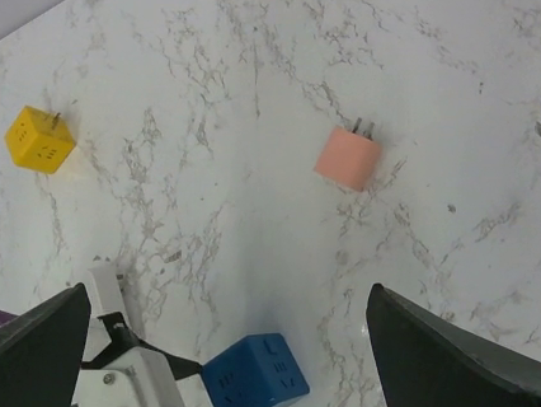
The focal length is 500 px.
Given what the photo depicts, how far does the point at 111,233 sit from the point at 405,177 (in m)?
0.353

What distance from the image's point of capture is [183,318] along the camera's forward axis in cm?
50.9

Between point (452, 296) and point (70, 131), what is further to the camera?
point (70, 131)

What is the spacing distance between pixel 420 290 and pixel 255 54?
0.943 ft

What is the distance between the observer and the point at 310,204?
45.6 centimetres

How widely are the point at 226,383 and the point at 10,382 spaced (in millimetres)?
328

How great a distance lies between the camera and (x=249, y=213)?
489 mm

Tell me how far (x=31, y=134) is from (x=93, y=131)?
0.077 metres

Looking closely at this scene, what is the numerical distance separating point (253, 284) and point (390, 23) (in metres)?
0.264

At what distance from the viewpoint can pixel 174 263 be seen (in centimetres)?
52.8

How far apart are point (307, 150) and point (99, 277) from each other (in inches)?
10.26

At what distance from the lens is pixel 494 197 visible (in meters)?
0.379

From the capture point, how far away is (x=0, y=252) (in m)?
0.710

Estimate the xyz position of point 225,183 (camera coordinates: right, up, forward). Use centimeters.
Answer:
(-4.7, 2.0, 51.0)

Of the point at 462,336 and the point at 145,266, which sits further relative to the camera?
the point at 145,266

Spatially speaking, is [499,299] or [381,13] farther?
[381,13]

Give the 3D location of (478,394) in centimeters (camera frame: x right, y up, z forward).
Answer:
(3.5, -3.2, 8.5)

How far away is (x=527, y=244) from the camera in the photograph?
36.1cm

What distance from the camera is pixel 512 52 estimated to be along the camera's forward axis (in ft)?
1.283

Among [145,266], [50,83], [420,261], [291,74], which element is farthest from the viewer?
[50,83]

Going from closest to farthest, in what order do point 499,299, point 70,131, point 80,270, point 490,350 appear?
point 490,350 → point 499,299 → point 80,270 → point 70,131

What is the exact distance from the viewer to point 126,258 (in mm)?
568

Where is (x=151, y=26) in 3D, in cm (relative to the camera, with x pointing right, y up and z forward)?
(-14.7, 21.9, 61.4)
